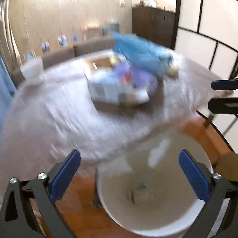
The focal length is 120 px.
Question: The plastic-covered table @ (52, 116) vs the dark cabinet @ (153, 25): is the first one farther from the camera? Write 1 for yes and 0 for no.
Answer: 0

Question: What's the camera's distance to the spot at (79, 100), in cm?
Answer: The camera is 23 cm from the spot at (79, 100).

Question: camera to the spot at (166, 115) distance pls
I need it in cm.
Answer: 19 cm or so.

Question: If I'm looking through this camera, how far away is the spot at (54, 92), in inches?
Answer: Roughly 10 in.

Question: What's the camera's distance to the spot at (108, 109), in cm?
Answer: About 21 cm.

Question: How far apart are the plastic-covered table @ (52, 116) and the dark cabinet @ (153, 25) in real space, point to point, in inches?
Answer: I'd say 73 in.

